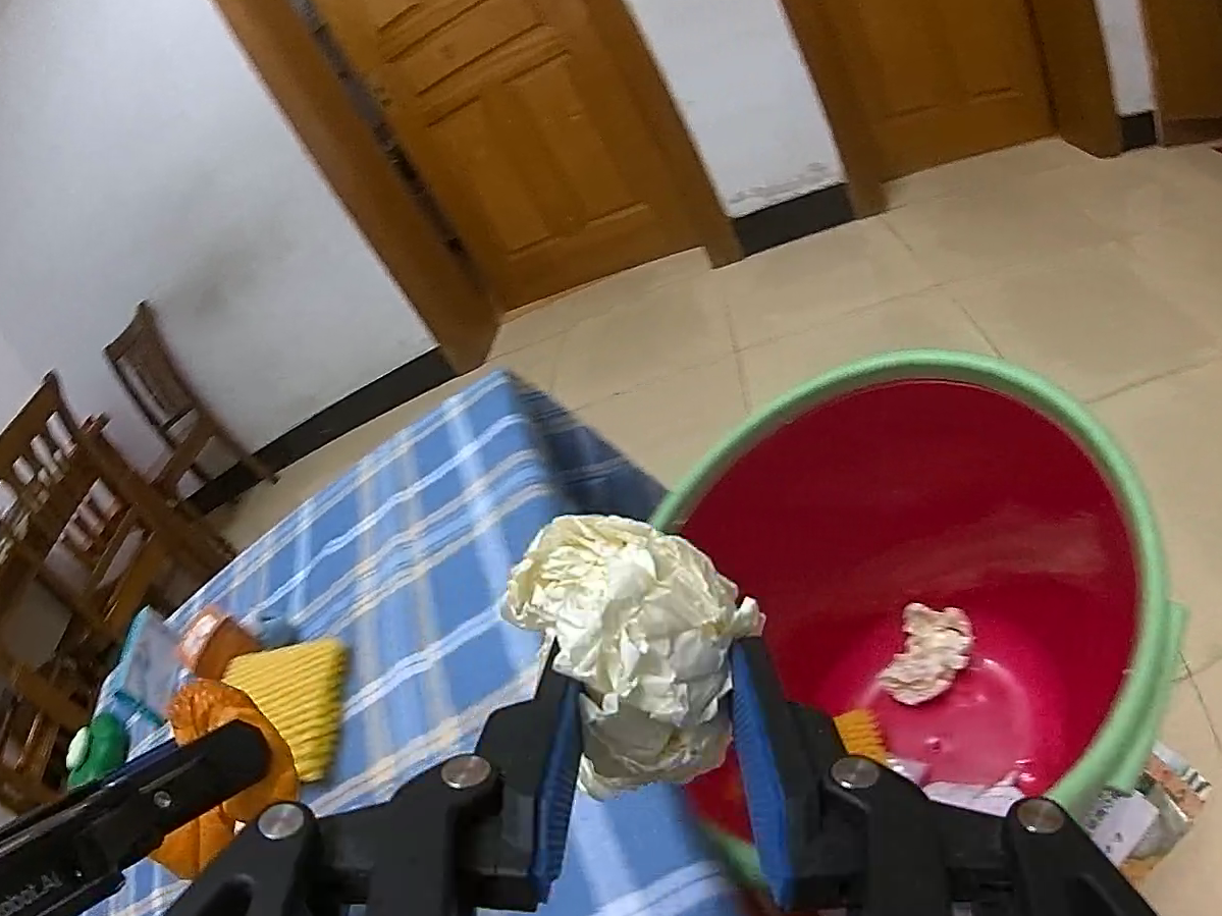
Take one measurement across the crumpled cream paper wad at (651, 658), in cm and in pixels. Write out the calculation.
Actual span ≈ 6.1 cm
Edges: (588, 514), (702, 773)
Apparent span = sqrt((702 - 588)^2 + (773 - 514)^2) = 283 px
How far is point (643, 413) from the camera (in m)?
1.38
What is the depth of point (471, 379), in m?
1.91
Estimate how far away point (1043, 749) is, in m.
0.34
